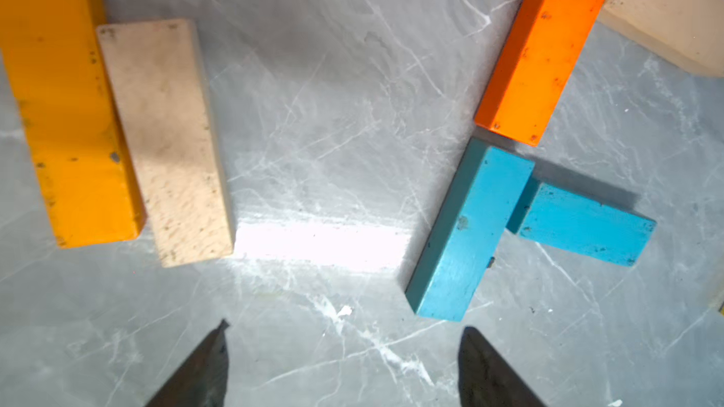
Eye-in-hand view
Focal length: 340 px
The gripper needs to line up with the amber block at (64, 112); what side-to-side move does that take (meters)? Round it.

left 0.10 metres

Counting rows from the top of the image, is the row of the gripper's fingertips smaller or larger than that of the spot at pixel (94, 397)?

smaller

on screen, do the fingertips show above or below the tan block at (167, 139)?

below

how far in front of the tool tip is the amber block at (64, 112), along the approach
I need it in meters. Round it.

about 0.05 metres

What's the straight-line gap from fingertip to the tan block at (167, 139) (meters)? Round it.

about 0.09 metres

